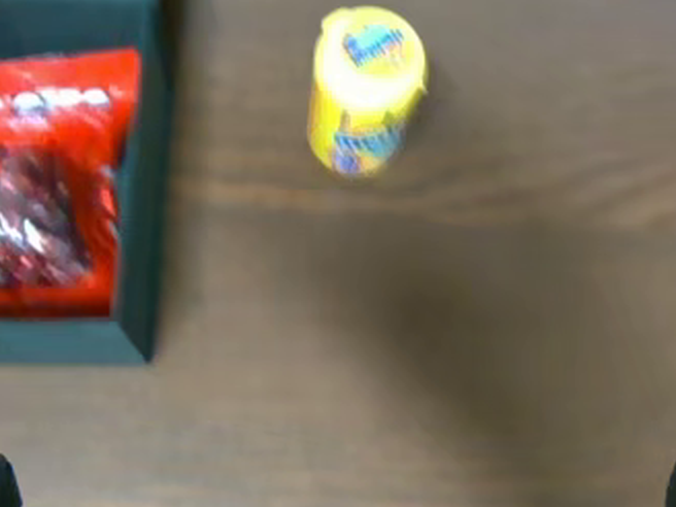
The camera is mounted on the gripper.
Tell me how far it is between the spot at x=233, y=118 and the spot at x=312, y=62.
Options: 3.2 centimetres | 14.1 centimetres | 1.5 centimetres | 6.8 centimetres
6.8 centimetres
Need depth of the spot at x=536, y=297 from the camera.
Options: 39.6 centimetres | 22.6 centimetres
39.6 centimetres
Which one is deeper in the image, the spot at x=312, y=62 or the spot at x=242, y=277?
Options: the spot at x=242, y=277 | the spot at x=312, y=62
the spot at x=312, y=62
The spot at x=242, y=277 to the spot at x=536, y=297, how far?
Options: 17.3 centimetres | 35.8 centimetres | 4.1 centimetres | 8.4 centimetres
17.3 centimetres
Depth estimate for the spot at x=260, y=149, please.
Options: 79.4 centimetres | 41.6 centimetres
41.6 centimetres
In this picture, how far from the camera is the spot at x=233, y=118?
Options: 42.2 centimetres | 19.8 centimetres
42.2 centimetres
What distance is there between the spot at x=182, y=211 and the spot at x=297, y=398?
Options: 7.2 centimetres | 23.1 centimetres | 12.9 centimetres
12.9 centimetres
